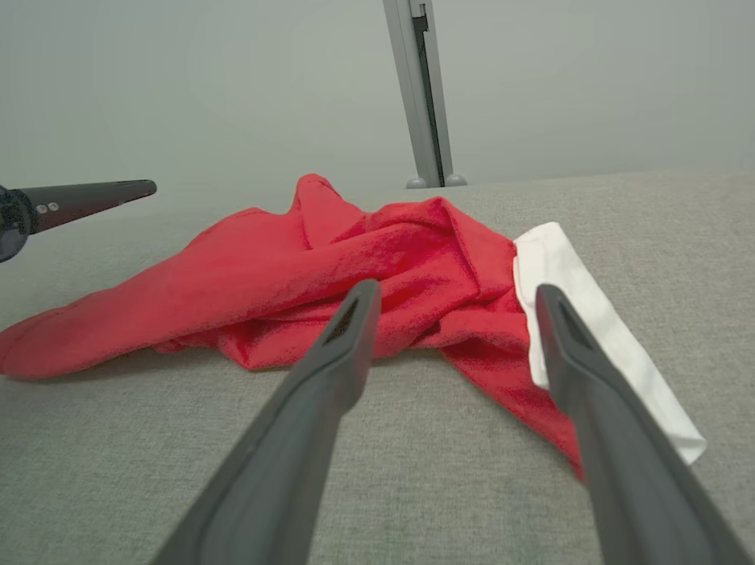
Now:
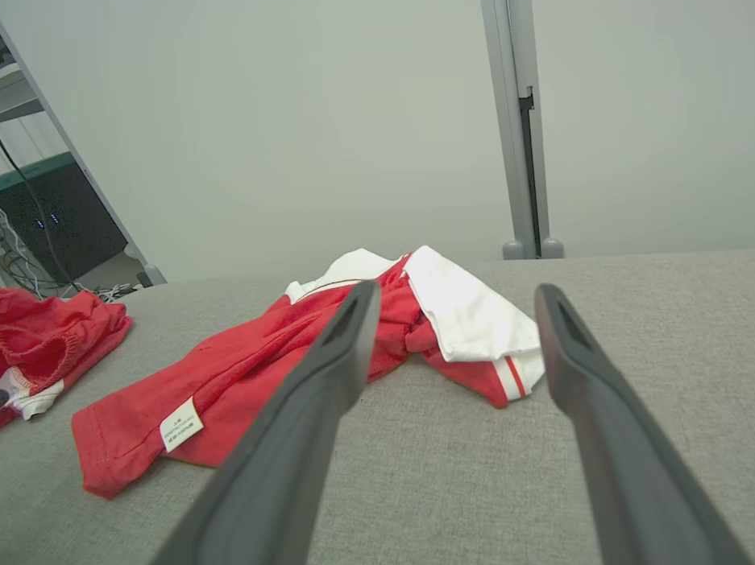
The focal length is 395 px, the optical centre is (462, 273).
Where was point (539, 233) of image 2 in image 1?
[442, 166]
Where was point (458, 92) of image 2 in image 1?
[344, 6]
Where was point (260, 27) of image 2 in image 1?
out of view
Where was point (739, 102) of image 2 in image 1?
[630, 30]
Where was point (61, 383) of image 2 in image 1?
out of view
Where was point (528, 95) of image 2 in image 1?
[422, 14]
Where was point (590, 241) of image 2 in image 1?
[493, 176]
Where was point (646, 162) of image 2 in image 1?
[544, 92]
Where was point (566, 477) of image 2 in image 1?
[422, 383]
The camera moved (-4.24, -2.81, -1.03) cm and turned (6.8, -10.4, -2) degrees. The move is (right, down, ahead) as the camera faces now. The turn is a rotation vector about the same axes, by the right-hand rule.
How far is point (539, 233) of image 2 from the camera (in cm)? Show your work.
Match in image 1: (442, 166)
Lens distortion: small
Corrected for the turn = (442, 166) rotated by (-6.8, 10.4, 2) degrees = (517, 215)
Parallax in x = 517 - 539 = -22 px
Pixels from centre = 517 - 462 = 55 px
Depth = (focal length * move right - pixels from centre * move ahead) / parallax = (395 * (-4.24) - 55 * (-1.03)) / (-22) = (-1674.8 - (-56.65)) / (-22) = -1618.15 / (-22) = 73.6 cm
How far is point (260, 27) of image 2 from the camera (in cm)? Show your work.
Match in image 1: out of view, so can't triangulate
Depth ~ 63.6 cm
